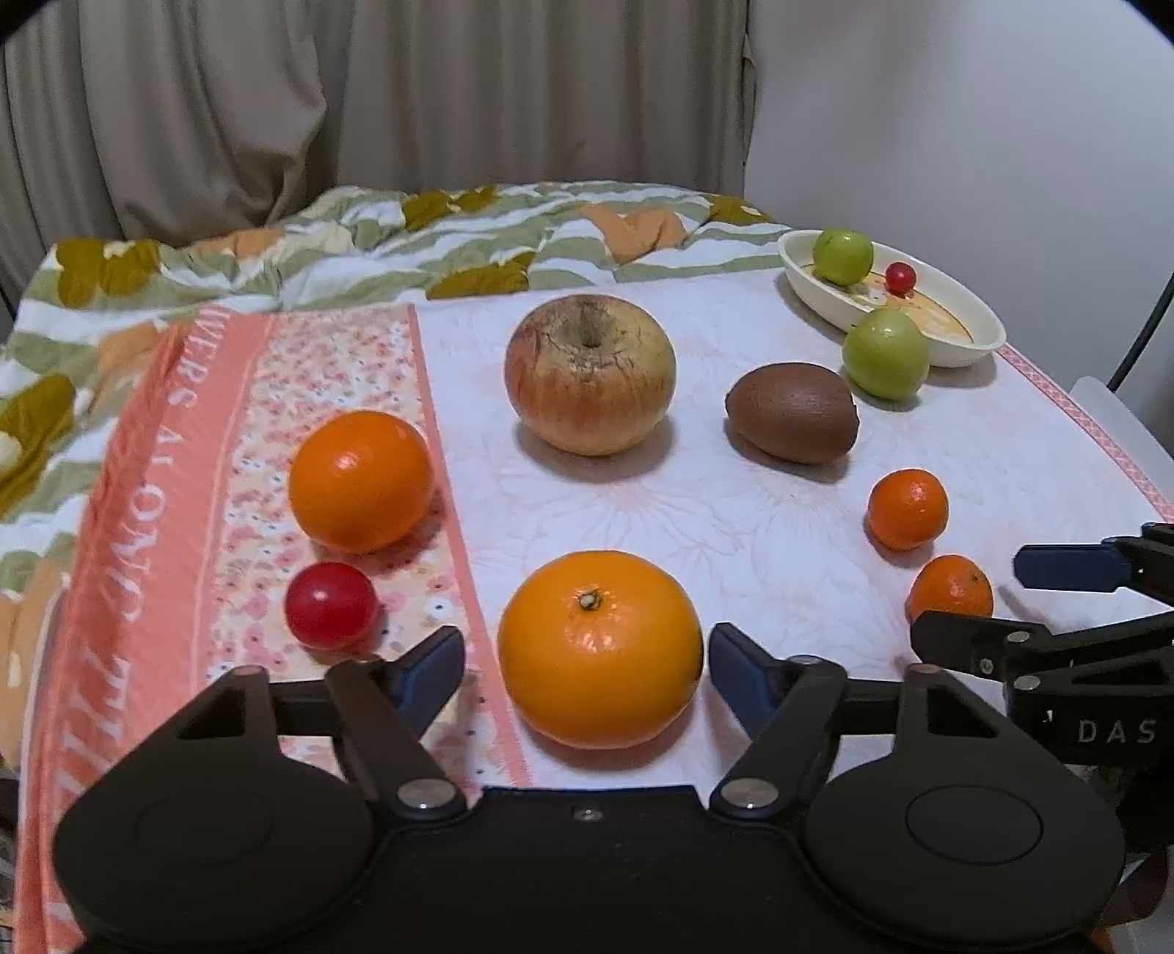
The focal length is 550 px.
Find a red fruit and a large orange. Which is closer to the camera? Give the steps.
Red fruit: pixel (332, 604), depth ~ 16.3 cm
Large orange: pixel (601, 634), depth ~ 12.8 cm
Depths: 12.8 < 16.3
Answer: large orange
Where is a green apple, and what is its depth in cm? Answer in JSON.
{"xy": [886, 349], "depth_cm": 26.7}
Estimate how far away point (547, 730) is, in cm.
13.4
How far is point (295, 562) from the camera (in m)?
0.198
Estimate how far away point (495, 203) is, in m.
1.022
